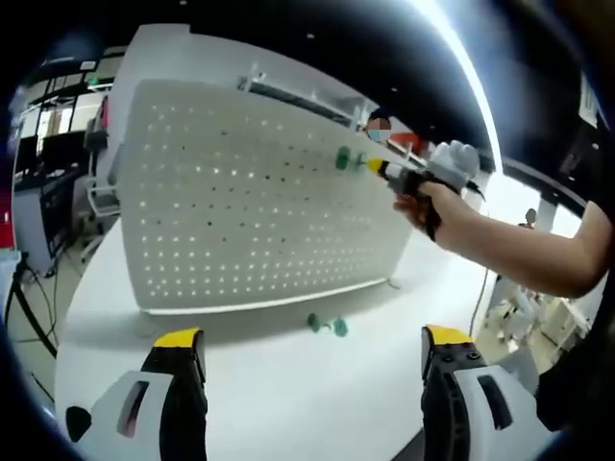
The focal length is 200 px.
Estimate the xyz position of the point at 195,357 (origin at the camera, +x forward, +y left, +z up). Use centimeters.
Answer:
(7.2, 5.4, -5.8)

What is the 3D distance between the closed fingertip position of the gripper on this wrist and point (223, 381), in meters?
0.222

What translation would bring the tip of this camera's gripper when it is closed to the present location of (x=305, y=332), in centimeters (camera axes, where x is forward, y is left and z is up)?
(23.7, 0.9, -13.7)

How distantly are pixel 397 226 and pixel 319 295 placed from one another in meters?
0.286

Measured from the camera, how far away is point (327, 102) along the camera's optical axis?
8.873ft

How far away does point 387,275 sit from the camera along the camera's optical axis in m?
0.640

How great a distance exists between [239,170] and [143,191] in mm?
142

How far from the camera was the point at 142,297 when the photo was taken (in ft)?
0.812

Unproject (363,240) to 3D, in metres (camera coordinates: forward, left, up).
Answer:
(0.480, -0.126, -0.013)

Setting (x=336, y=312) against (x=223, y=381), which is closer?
(x=223, y=381)

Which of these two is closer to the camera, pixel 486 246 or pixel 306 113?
pixel 486 246

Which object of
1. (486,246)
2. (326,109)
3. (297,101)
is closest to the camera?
(486,246)

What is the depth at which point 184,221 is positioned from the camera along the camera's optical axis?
0.250 m

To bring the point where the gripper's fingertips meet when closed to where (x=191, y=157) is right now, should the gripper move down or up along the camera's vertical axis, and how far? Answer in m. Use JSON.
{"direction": "up", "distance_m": 0.151}

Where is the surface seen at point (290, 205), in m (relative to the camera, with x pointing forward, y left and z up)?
(0.332, 0.034, 0.050)

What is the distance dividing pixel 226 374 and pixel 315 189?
1.091 ft

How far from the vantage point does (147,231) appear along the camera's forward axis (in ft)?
0.727

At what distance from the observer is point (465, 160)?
208 millimetres

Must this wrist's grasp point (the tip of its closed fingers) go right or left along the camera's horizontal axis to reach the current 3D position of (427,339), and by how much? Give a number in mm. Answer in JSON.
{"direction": "right", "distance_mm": 65}

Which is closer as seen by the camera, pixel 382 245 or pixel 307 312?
pixel 307 312

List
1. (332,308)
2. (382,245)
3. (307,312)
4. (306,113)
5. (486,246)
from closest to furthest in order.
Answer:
1. (486,246)
2. (306,113)
3. (307,312)
4. (332,308)
5. (382,245)

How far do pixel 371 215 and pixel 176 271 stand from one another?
410mm

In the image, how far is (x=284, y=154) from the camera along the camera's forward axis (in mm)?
287

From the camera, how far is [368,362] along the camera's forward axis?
1.041 ft

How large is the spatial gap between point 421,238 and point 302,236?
1.347 metres

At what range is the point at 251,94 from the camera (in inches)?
8.64

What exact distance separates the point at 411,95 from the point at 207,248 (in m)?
3.822
